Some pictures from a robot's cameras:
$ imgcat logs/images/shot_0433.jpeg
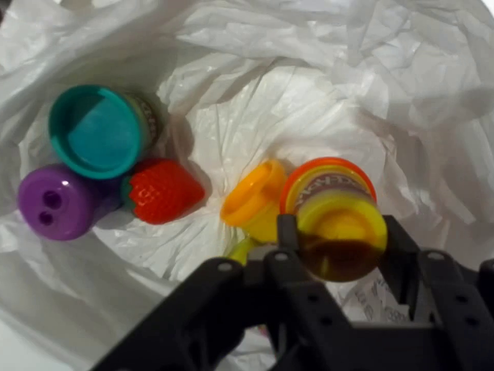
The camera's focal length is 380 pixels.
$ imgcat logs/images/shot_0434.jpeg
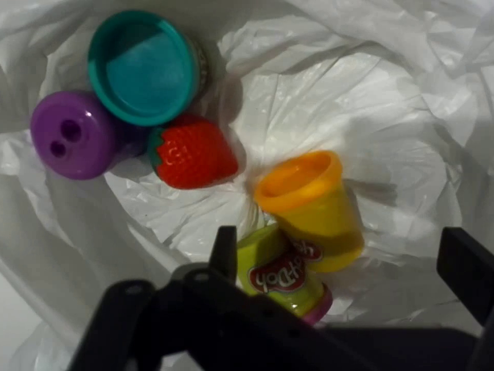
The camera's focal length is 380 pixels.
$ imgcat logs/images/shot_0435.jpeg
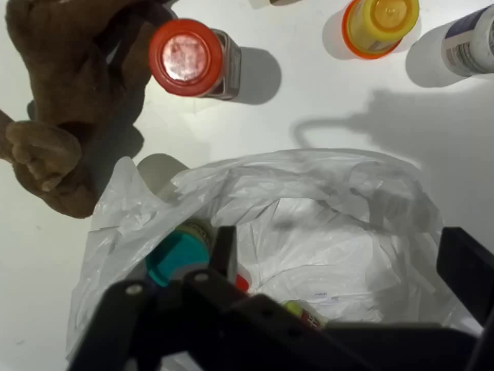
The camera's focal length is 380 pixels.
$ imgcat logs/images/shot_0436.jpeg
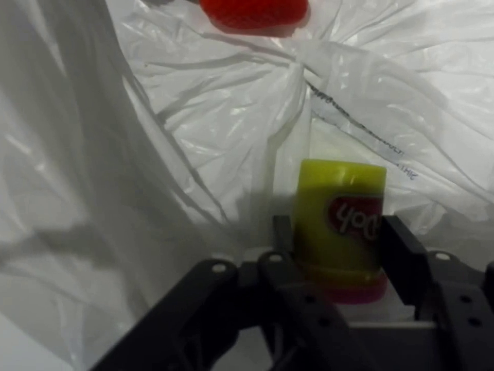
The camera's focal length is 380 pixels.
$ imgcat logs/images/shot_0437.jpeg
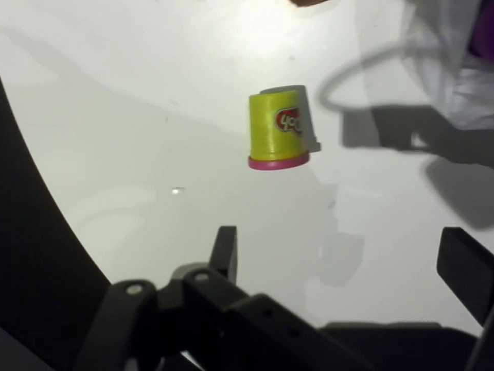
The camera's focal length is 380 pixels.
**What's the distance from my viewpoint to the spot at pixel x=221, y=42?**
0.305 metres

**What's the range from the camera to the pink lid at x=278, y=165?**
0.285 metres

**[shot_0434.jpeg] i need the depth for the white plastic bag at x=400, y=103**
0.204 metres

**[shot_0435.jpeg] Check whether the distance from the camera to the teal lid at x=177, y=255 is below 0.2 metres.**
nope

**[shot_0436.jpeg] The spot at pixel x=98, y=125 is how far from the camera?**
0.176 metres

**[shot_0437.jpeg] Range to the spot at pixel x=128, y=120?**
0.363 metres

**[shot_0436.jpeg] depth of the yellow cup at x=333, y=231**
0.154 metres

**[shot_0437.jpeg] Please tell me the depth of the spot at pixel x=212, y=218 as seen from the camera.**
0.389 metres

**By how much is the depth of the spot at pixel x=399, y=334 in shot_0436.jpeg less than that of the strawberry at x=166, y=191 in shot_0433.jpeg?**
0.138 metres

